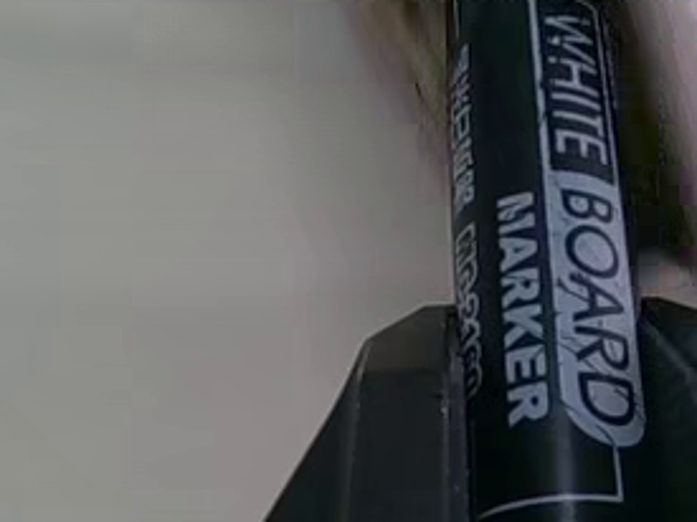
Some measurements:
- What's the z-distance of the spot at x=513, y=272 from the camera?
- Approximately 3.5 in
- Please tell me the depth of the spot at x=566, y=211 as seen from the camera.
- Approximately 3.6 in
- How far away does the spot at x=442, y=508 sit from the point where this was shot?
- Approximately 2.5 in
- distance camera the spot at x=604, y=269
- Approximately 3.4 in
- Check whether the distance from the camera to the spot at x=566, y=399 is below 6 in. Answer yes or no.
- Yes
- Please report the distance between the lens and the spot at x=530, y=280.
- Approximately 3.4 in
